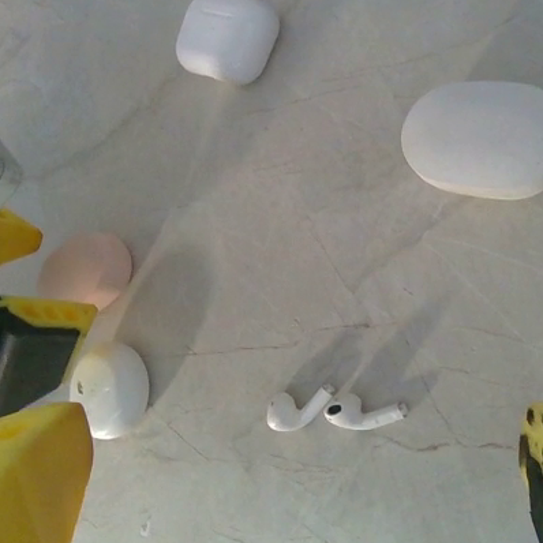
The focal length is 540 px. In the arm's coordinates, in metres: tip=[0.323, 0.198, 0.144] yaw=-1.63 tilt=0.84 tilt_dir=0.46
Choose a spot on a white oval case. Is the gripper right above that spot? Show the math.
White oval case: pixel (487, 139)
Spot straight below the gripper: (473, 393)
Error right in the image ≈ 0.019 m
Error up in the image ≈ 0.088 m
Image right, in the arm's axes = (cos(yaw), sin(yaw)) = (cos(-1.63), sin(-1.63)) = (-0.059, -0.998)
Image up, in the arm's axes = (-sin(yaw), cos(yaw)) = (0.998, -0.059)
Move = error right × image right + error up × image up = 0.019 × (-0.059, -0.998) + 0.088 × (0.998, -0.059) = (0.087, -0.024) m
Target = tip + move = (0.323, 0.198) + (0.087, -0.024) = (0.410, 0.174) m
Distance to move = √(0.087² + (-0.024)²) = 0.090 m
Lined up (within 0.02 m)? 0.090 ≥ 0.02, so no
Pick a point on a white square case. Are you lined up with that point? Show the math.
White square case: pixel (227, 37)
Spot straight below the gripper: (473, 393)
Error right in the image ≈ -0.102 m
Error up in the image ≈ 0.173 m
Image right, in the arm's axes = (cos(yaw), sin(yaw)) = (cos(-1.63), sin(-1.63)) = (-0.059, -0.998)
Image up, in the arm's axes = (-sin(yaw), cos(yaw)) = (0.998, -0.059)
Move = error right × image right + error up × image up = -0.102 × (-0.059, -0.998) + 0.173 × (0.998, -0.059) = (0.179, 0.092) m
Target = tip + move = (0.323, 0.198) + (0.179, 0.092) = (0.502, 0.290) m
Distance to move = √(0.179² + 0.092²) = 0.201 m
Lined up (within 0.02 m)? 0.201 ≥ 0.02, so no
